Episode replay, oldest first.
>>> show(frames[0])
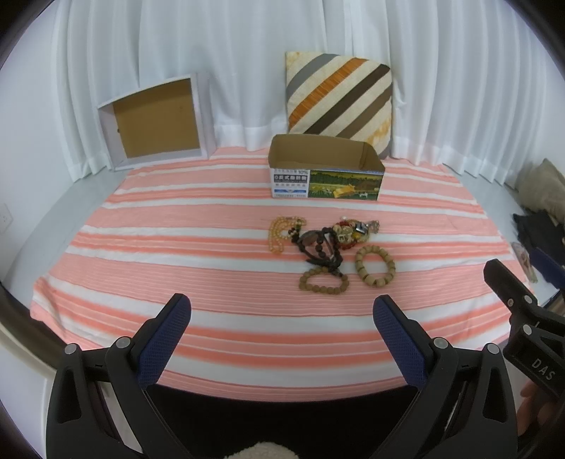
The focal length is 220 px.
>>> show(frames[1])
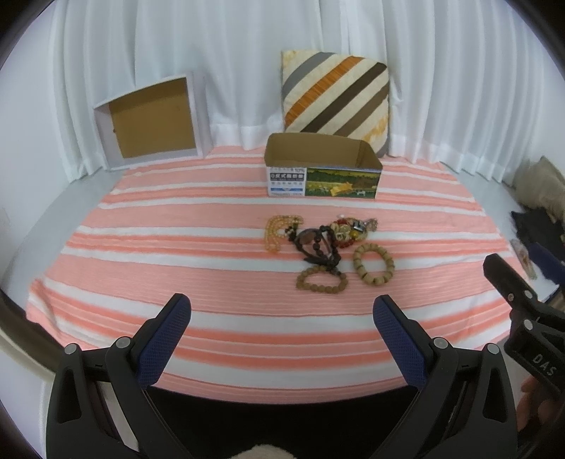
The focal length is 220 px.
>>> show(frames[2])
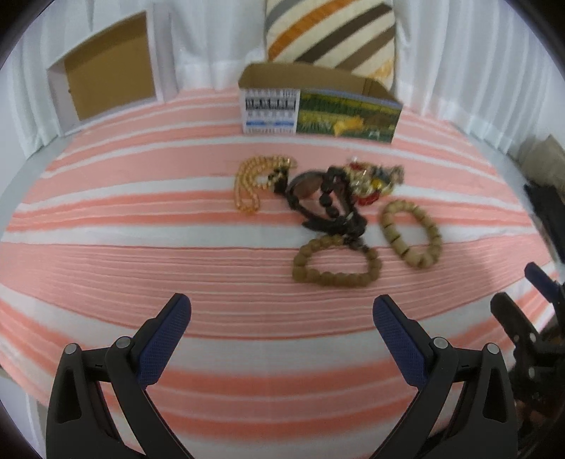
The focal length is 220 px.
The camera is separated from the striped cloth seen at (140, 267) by 172 mm.
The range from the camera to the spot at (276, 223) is 214 mm.
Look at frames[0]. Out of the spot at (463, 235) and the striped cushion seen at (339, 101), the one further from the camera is the striped cushion seen at (339, 101).
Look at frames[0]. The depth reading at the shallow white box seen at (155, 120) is 668 mm.
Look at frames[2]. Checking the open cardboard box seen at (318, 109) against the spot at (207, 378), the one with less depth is the spot at (207, 378).
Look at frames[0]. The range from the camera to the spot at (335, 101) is 602 mm.
